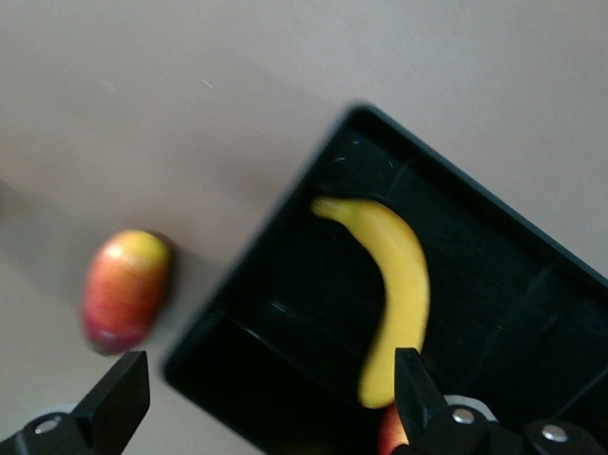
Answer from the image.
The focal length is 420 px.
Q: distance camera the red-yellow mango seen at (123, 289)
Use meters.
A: 0.347 meters
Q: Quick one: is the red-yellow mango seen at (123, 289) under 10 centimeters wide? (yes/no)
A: yes
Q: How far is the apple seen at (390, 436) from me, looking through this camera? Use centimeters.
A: 34.6 centimeters
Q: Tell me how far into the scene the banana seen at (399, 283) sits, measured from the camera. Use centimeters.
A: 32.7 centimeters
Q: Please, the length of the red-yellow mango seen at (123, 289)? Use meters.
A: 0.112 meters
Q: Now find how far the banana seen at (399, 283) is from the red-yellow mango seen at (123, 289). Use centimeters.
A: 22.5 centimeters
